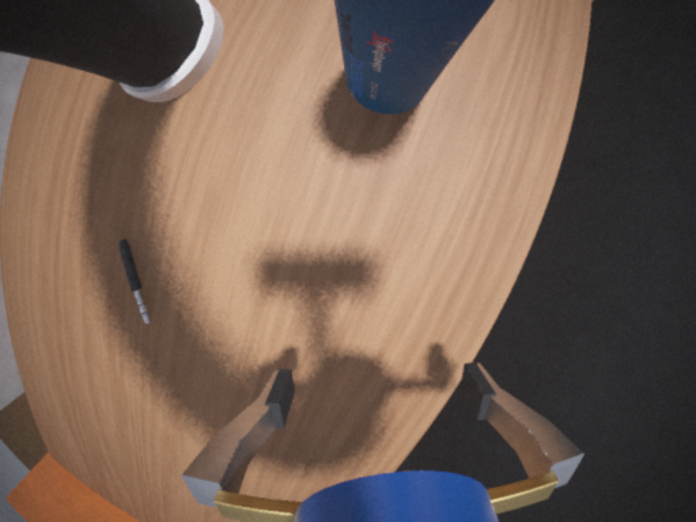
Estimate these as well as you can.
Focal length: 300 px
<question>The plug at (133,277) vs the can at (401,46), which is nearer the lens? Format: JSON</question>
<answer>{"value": "can"}</answer>
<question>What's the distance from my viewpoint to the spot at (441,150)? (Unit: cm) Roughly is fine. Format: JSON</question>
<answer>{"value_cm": 18}</answer>
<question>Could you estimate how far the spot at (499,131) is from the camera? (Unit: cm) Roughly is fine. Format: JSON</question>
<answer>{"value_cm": 17}</answer>
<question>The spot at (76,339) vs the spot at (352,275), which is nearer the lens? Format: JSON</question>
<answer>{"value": "spot at (352,275)"}</answer>
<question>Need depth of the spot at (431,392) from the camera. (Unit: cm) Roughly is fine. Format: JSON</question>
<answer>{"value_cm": 22}</answer>
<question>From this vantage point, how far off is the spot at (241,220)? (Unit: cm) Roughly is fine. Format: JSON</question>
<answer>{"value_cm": 19}</answer>
